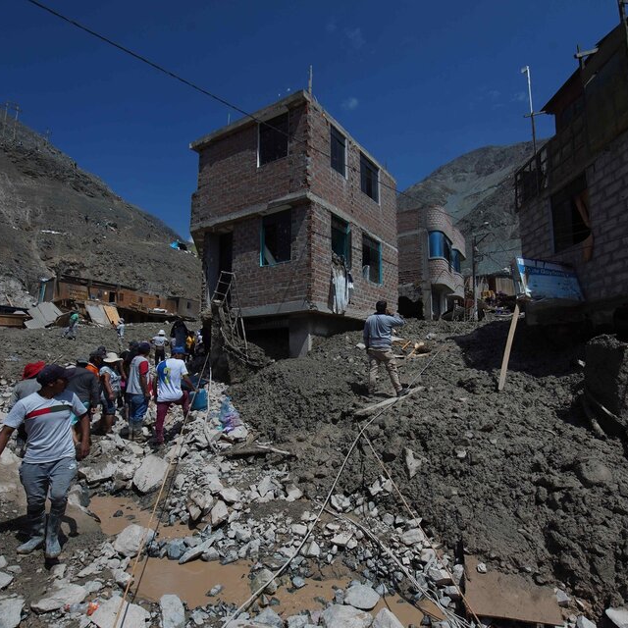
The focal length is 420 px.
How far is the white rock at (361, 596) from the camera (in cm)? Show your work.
Edge pixels: (345, 591), (378, 602)
Physical span ~ 31.7 cm
Span in the image = sqrt((378 - 345)**2 + (602 - 591)**2) = 35 px
Distance = focal length * physical span / span in the image = 420 * 31.7 / 35 = 380.4 cm
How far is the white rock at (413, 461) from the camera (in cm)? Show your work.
Edge pixels: (407, 447), (412, 477)
Physical span ~ 38.6 cm
Span in the image = sqrt((412 - 407)**2 + (477 - 447)**2) = 30 px
Distance = focal length * physical span / span in the image = 420 * 38.6 / 30 = 540.4 cm
